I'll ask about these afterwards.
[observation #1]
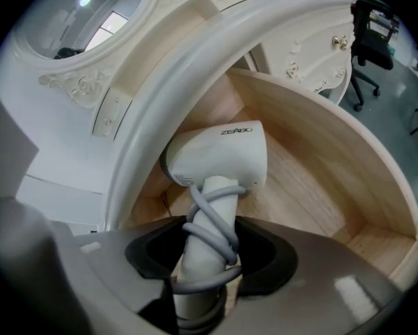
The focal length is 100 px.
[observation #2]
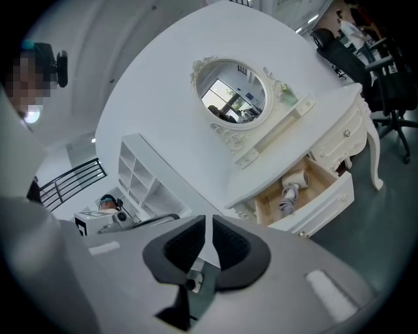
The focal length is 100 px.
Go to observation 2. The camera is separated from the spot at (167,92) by 77.0cm.
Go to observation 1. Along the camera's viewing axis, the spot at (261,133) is 7.9cm out.
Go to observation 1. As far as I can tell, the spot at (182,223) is 8.6cm from the camera.
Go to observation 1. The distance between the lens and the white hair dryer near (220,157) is 8.9cm.
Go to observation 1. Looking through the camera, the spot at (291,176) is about 10.2cm away.
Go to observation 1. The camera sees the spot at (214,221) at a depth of 7.8cm.
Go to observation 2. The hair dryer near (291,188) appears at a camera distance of 29.4cm.
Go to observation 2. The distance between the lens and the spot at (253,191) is 40.7cm.
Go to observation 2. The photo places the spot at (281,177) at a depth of 40.6cm.
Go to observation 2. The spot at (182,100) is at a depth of 76.7cm.
